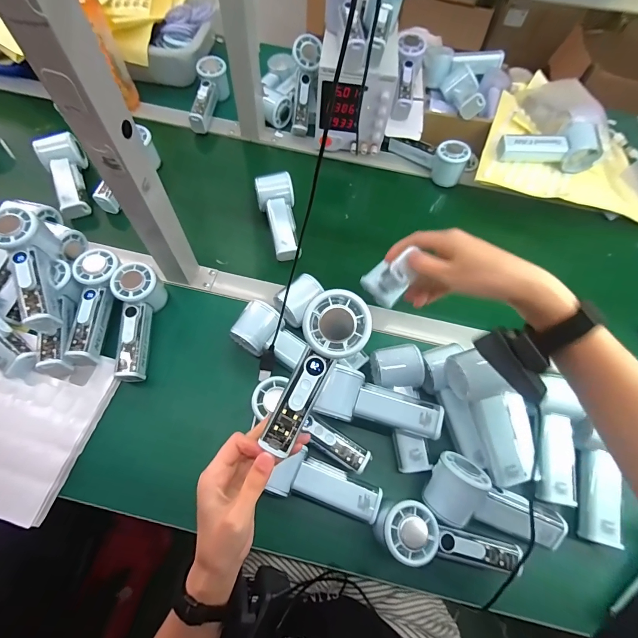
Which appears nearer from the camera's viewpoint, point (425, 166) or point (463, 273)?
point (463, 273)

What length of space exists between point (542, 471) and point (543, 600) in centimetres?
17.3

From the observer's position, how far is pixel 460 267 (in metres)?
0.319

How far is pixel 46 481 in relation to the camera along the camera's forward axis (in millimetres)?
396

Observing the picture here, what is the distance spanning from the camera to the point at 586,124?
586 millimetres

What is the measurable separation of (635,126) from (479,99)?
0.538 meters

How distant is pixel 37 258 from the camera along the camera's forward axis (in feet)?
1.419

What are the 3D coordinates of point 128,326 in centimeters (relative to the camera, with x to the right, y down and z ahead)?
(-24.6, 1.0, 44.5)

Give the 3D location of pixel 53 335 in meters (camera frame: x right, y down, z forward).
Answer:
(-0.336, 0.021, 0.436)

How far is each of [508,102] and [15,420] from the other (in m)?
0.960

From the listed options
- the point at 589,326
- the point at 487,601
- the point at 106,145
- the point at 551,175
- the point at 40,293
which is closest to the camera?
the point at 589,326

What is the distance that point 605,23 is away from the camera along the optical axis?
5.669 ft

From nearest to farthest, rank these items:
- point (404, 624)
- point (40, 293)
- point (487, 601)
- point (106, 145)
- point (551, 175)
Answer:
point (106, 145) → point (487, 601) → point (40, 293) → point (404, 624) → point (551, 175)

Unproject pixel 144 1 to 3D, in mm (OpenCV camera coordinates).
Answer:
(-350, -639, 692)

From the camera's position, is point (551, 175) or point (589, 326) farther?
point (551, 175)

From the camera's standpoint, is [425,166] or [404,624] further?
[425,166]

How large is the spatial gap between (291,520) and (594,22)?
265.4 cm

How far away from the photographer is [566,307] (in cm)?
27.1

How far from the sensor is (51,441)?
0.412 m

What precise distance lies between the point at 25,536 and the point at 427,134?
0.893 meters

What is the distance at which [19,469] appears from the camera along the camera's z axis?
400 mm

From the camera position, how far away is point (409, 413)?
0.398m

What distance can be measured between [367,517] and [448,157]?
58.2 centimetres
